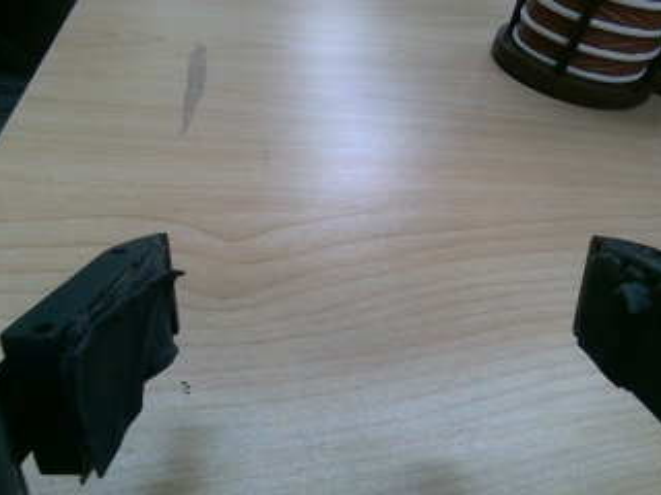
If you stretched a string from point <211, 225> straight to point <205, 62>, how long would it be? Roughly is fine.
13 centimeters
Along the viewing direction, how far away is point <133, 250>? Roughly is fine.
8 centimeters
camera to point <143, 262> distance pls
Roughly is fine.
8 centimeters
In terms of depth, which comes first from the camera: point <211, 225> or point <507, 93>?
point <211, 225>
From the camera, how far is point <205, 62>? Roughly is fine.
25 centimeters
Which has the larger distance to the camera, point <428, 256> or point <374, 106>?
point <374, 106>
